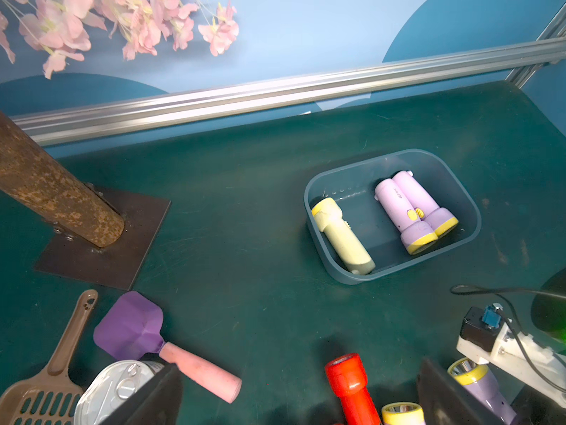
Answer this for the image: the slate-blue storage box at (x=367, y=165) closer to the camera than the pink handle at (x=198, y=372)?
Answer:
no
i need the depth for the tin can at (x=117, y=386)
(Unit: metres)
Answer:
0.237 m
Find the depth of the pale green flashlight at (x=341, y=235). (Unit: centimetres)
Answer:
33.1 cm
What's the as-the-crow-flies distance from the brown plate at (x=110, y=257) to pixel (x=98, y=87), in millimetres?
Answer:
247 mm
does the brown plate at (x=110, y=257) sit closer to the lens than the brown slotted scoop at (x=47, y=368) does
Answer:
no
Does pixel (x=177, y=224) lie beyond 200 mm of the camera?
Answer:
yes
